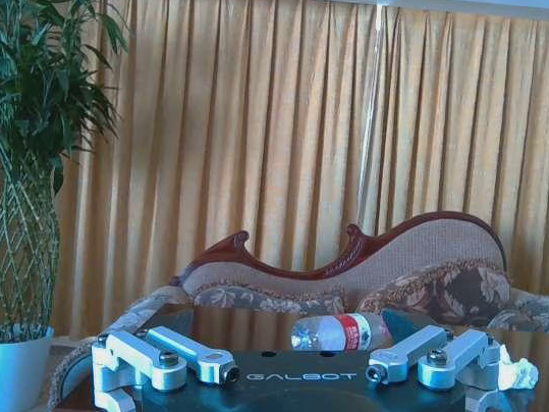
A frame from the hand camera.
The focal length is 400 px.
What's the distance from my viewpoint to the bottle located at <340, 331>, in centimeters? A rough figure will do. Answer in JSON.
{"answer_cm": 60}
Range to the surface at <493, 55>, in centimeters? A rough figure will do. Answer in JSON.
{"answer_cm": 262}
I'm trying to tell which is farther from the camera, the surface at <447, 36> or the surface at <44, 148>. Answer in JSON.
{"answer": "surface at <447, 36>"}
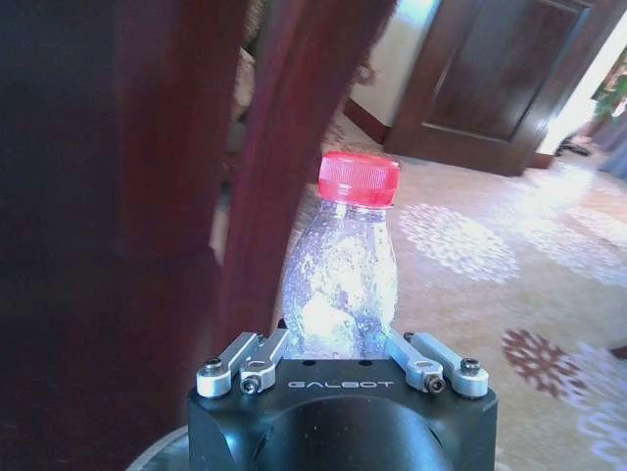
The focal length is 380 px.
What's the distance from my viewpoint to the surface at <453, 201>, in centimeters? A rough figure will do. Answer in JSON.
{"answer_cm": 157}
Range to the surface at <300, 28>, in centimeters? A rough figure will do. Answer in JSON.
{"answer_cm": 27}
I'm trying to tell which is farther from the camera, the surface at <158, 126> or the surface at <609, 26>. Answer in JSON.
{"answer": "surface at <609, 26>"}
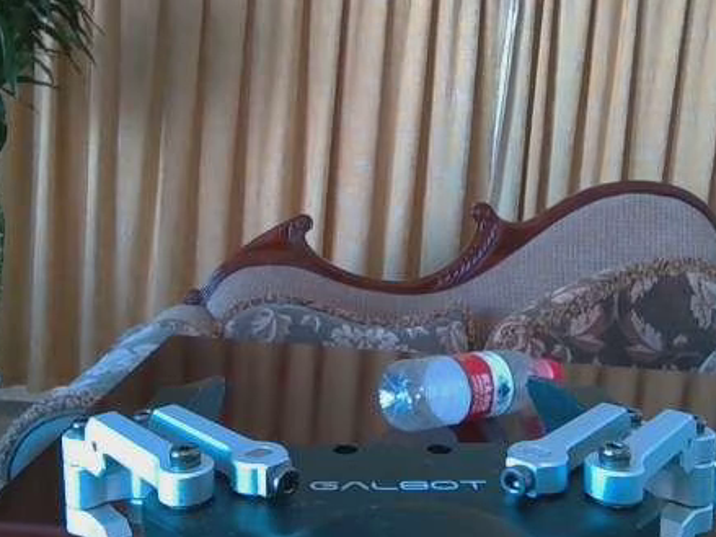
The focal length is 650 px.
What's the distance from my viewpoint to the bottle located at <465, 387>, in centimeters? A rough figure will do. Answer in JSON.
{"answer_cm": 58}
Range to the surface at <222, 173>, in centimeters? A rough figure will do. Answer in JSON.
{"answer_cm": 247}
I'm trying to tell which is farther from the camera, the surface at <385, 345> or the surface at <446, 141>. Answer in JSON.
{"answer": "surface at <446, 141>"}
